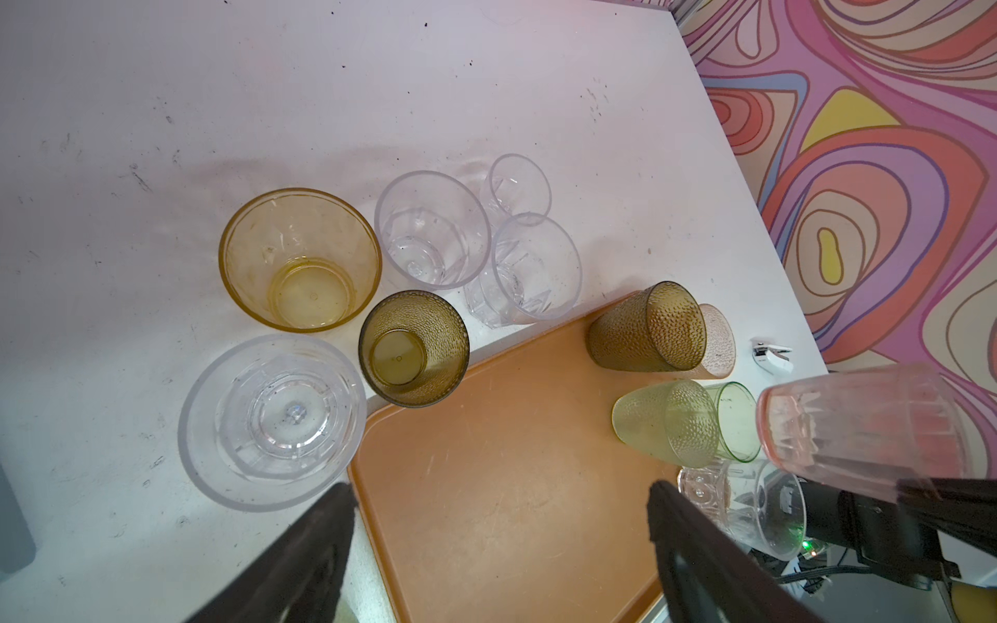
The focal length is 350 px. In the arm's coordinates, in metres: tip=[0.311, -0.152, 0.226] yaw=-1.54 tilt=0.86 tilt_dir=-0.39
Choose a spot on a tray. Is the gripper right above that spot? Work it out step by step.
Tray: pixel (500, 483)
Spot straight below the gripper: (383, 451)
Gap right in the image ≈ 0.102 m
Gap up in the image ≈ -0.028 m
Image right, in the arm's axes = (cos(yaw), sin(yaw)) = (cos(-1.54), sin(-1.54)) = (0.031, -1.000)
Image up, in the arm's axes = (-sin(yaw), cos(yaw)) = (1.000, 0.031)
Move = gap right × image right + gap up × image up = 0.102 × (0.031, -1.000) + (-0.028) × (1.000, 0.031) = (-0.025, -0.103) m
New position = tip + move = (0.311, -0.152) + (-0.025, -0.103) = (0.286, -0.255) m
Length of the move = √((-0.025)² + (-0.103)²) = 0.106 m
Lined up (within 0.02 m)? 0.106 ≥ 0.02, so no
